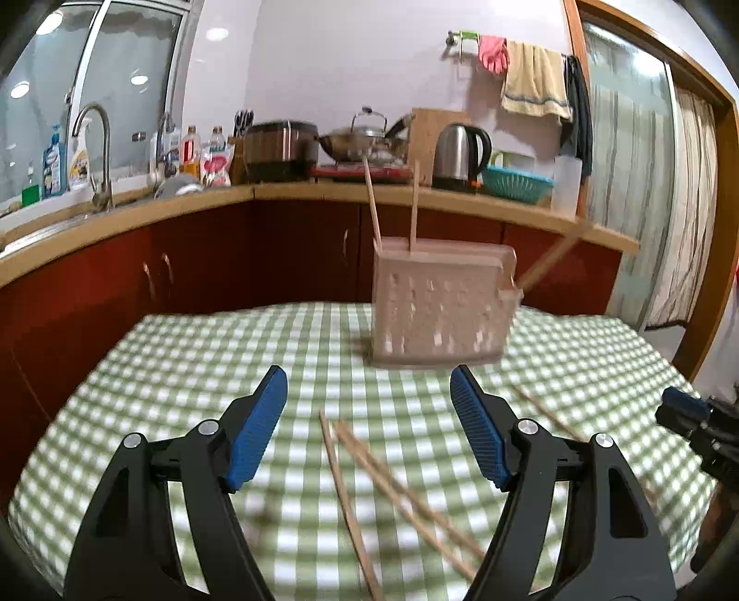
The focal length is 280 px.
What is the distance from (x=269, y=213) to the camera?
0.79 m

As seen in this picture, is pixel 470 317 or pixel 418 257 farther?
pixel 470 317

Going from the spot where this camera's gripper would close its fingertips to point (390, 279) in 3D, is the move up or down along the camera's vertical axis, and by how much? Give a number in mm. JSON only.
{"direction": "up", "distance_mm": 54}

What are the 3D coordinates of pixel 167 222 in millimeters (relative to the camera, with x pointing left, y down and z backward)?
(453, -171, -504)

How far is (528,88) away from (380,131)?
67.6cm

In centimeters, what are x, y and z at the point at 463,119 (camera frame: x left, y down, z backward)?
(-38.3, -73.3, -95.3)

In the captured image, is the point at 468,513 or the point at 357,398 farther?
the point at 357,398

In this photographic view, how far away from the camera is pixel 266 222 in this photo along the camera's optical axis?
31.51 inches

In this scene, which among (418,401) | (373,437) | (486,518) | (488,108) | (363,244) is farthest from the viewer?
(488,108)

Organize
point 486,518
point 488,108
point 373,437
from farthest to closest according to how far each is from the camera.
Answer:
point 488,108
point 373,437
point 486,518

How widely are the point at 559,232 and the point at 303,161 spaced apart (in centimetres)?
83.1

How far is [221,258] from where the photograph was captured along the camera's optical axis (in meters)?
0.71

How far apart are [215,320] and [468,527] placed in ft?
1.43

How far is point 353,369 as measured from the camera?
33.4 centimetres

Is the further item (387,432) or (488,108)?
(488,108)

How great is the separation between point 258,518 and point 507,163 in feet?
3.60

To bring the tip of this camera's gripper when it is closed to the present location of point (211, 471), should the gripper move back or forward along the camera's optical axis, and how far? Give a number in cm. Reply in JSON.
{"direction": "back", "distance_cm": 7.6}

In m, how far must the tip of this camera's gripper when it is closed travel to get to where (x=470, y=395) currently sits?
0.05

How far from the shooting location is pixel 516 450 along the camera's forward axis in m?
0.07

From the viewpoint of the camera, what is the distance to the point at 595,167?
100.3 centimetres

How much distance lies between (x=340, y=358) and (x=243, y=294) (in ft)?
1.97

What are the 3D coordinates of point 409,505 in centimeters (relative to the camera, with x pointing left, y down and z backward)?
(-3.1, 16.0, -17.7)

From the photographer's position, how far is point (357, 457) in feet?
0.72

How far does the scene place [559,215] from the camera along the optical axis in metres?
0.56

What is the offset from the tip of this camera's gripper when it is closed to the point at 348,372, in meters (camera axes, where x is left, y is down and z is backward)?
(0.025, 0.052, -0.197)

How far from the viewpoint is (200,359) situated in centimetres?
31.9

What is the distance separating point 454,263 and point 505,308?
9.6cm
